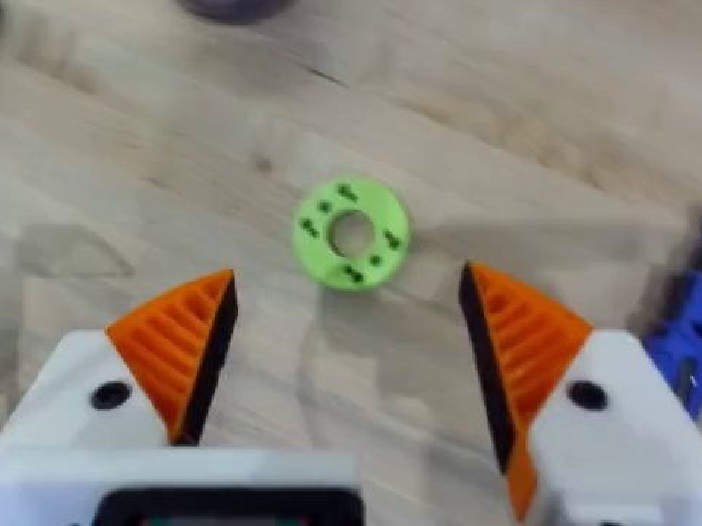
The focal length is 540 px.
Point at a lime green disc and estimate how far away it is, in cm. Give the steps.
Position in the image: (347, 272)
Edge pixels: (293, 234), (410, 234)
Size in pixels = 410 - 293 = 117 px
Physical size ≈ 8.9 cm
Distance = focal length * physical size / size in pixels = 540 * 8.9 / 117 = 41.1 cm
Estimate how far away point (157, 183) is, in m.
0.45
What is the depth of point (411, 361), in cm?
42.1
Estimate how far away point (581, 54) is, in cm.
40.6
